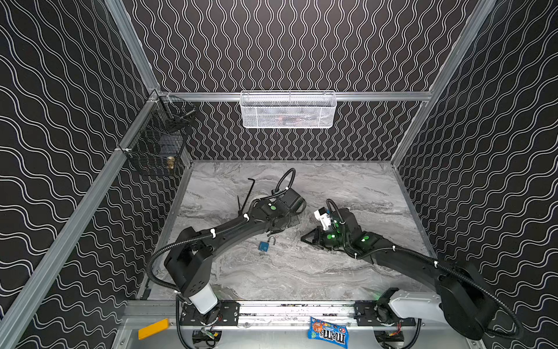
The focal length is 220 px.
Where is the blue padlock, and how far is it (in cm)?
(263, 246), 91.2 cm
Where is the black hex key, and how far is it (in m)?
(250, 189), 1.095 m
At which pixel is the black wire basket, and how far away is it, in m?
(159, 143), 0.924 m
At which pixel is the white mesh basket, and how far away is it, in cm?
(261, 112), 104.6 cm
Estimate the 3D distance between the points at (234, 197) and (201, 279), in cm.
62.9
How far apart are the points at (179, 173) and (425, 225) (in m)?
1.26
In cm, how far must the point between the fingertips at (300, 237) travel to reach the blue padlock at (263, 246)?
18.9
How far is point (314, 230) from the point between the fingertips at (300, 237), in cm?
7.2
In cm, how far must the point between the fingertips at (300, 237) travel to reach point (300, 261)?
13.0
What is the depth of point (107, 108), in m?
0.68
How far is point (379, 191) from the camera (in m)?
1.10
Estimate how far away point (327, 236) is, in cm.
72.3
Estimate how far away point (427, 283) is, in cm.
47.9
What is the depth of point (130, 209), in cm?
79.5
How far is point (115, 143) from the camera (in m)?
0.72
